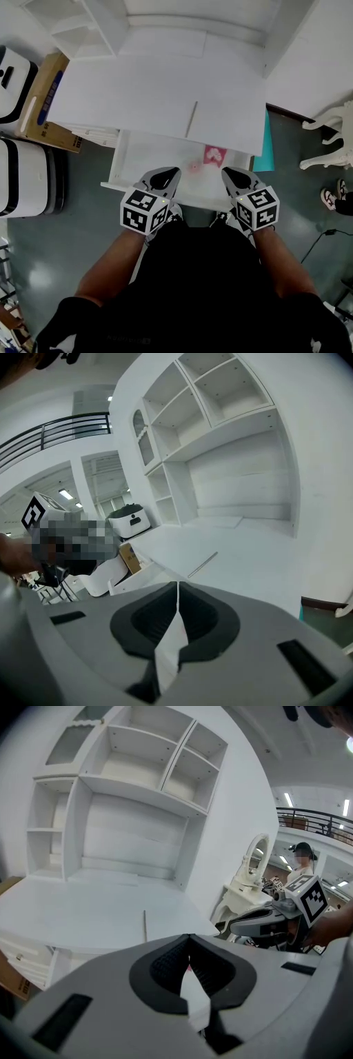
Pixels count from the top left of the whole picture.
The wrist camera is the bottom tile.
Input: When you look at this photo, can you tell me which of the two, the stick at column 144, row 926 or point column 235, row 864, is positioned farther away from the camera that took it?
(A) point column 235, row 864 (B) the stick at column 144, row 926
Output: A
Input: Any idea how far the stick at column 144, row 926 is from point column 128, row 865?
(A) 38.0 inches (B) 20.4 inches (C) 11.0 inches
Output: B
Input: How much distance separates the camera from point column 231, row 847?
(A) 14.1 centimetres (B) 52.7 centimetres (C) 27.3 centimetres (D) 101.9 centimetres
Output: D
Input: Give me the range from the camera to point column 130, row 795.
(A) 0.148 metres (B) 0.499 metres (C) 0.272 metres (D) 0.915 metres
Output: B
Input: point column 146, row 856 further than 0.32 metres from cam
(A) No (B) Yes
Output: B
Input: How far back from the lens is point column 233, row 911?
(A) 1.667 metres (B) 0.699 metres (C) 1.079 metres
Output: C
